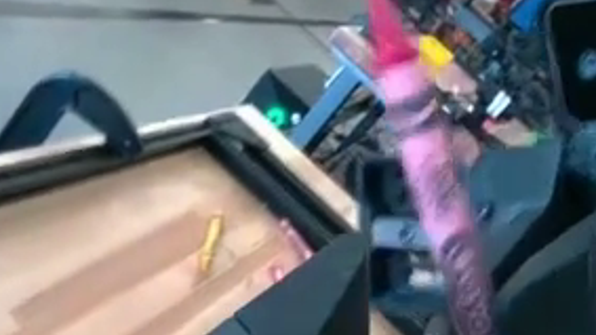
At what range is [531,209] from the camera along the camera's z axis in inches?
7.00

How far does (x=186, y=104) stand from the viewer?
117.72 inches

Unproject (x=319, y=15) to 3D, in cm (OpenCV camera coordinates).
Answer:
(18.3, -121.9, 551.1)

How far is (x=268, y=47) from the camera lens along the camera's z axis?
169.30 inches

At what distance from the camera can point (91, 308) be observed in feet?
1.58

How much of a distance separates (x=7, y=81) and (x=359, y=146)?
1324 millimetres

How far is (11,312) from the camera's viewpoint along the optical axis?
44.1cm

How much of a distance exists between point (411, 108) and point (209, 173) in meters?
0.59

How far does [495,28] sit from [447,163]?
298.0 cm

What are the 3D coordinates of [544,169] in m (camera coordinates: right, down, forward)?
(0.072, 0.001, 0.190)

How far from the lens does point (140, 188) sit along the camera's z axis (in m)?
0.62

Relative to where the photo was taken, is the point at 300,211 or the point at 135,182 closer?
the point at 135,182

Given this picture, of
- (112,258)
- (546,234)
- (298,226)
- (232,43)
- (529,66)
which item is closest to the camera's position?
(546,234)

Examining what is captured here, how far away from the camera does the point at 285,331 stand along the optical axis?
0.240 feet

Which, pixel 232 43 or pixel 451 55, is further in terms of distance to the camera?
pixel 232 43

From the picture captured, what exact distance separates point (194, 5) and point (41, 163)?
361.4cm

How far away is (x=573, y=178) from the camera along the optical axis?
0.20 m

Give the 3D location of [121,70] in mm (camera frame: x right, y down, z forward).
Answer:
(-683, -387, 2862)

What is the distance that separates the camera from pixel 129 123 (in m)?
0.61

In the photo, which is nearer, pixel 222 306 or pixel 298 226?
pixel 222 306

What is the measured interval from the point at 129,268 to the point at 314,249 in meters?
0.24

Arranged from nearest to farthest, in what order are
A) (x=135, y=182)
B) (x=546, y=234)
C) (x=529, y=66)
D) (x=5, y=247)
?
(x=546, y=234) < (x=5, y=247) < (x=135, y=182) < (x=529, y=66)

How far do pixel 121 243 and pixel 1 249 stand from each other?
94mm
